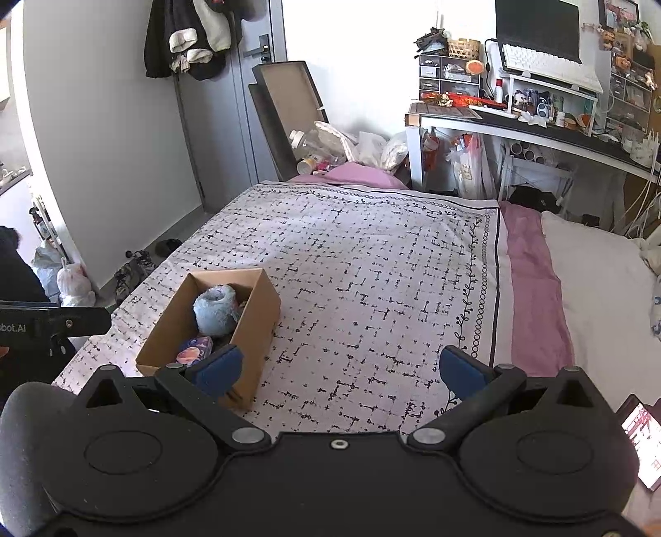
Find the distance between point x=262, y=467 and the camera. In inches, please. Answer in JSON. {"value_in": 1.9}
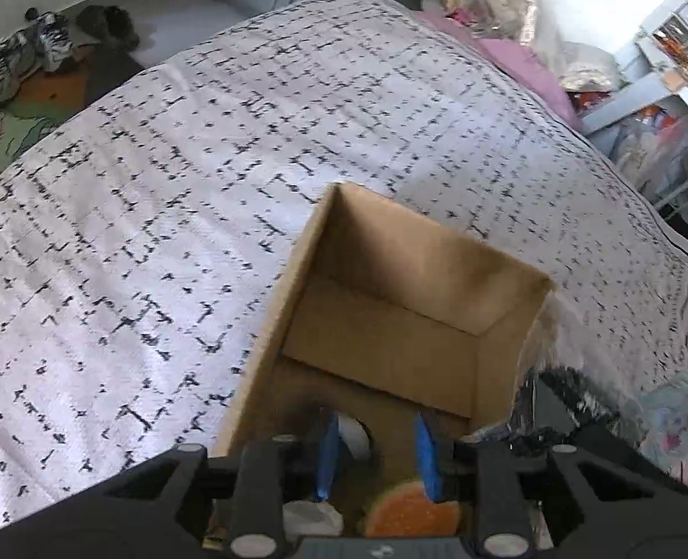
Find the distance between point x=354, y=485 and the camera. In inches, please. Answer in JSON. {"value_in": 9.4}
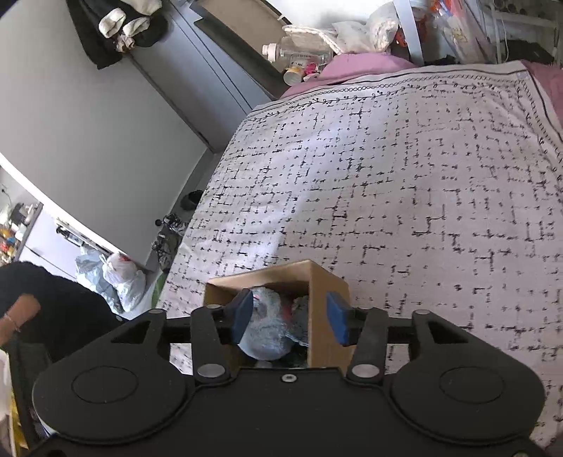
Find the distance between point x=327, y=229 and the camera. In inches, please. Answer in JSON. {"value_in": 14.5}
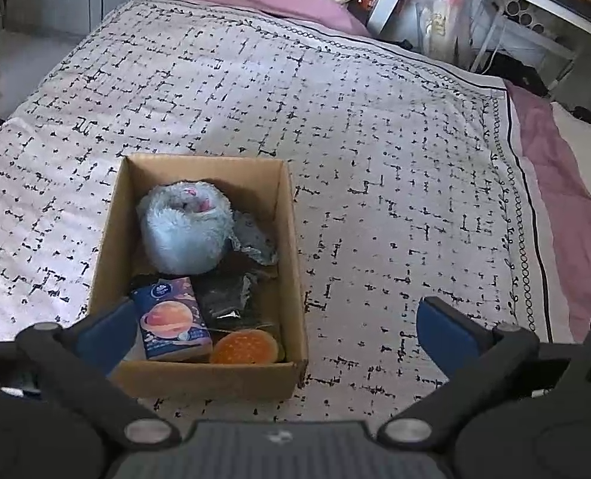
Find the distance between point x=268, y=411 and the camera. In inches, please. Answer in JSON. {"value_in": 13.7}
